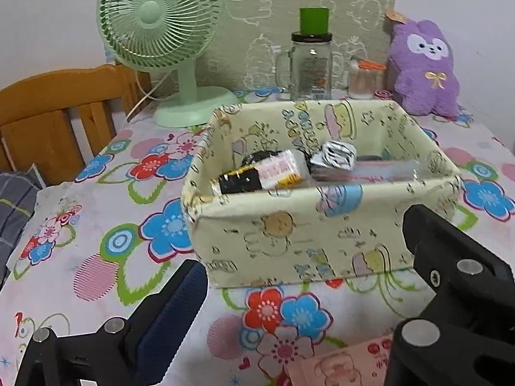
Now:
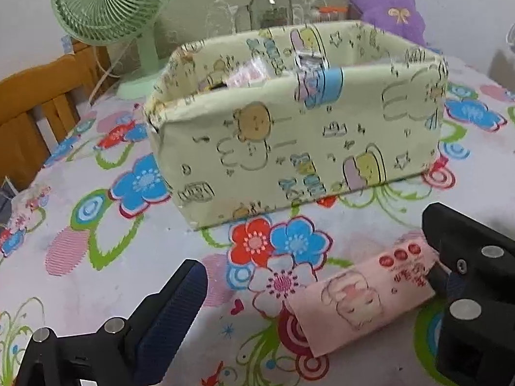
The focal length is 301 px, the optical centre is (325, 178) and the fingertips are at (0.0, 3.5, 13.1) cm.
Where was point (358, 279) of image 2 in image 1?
[347, 360]
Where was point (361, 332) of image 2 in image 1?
out of view
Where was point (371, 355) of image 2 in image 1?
out of view
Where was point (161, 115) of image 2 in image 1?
[197, 209]
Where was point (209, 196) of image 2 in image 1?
[232, 270]
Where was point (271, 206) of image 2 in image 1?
[285, 281]
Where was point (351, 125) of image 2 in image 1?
[364, 230]
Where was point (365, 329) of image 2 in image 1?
out of view
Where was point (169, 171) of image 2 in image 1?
[200, 249]
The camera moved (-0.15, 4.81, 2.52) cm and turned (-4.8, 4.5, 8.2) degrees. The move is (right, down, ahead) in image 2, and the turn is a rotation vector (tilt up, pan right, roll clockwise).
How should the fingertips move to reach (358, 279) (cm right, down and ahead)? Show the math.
Match in image 1: (347, 360)
Lens distortion: too large to triangulate
Estimated depth ≈ 15.8 cm
Right of the camera ≈ 1.8 cm
Down from the camera ≈ 5.5 cm
Offset = (right, down, depth) − fingertips = (1.8, 5.5, 15.8) − (0.0, 3.5, 13.1) = (1.8, 2.0, 2.7) cm
Would closing now pinch that exact spot? no
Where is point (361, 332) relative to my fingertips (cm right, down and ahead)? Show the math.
Match in image 1: out of view, so can't triangulate
Estimated depth ≈ 13.6 cm
Right of the camera ≈ 1.8 cm
Down from the camera ≈ 7.7 cm
Offset = (right, down, depth) − fingertips = (1.8, 7.7, 13.6) − (0.0, 3.5, 13.1) = (1.8, 4.2, 0.5) cm
Would closing now pinch that exact spot? no
